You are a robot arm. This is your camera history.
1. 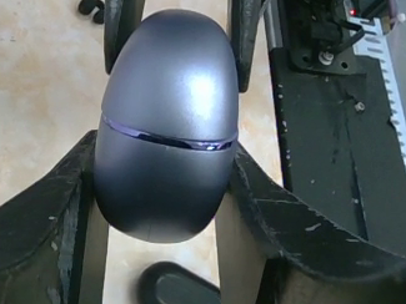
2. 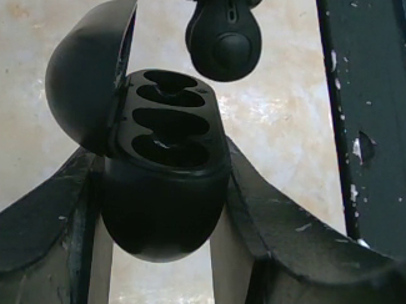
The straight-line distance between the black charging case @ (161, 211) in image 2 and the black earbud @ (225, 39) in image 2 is 4.0 cm.
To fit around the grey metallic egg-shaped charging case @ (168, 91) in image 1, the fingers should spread 2.5 cm.
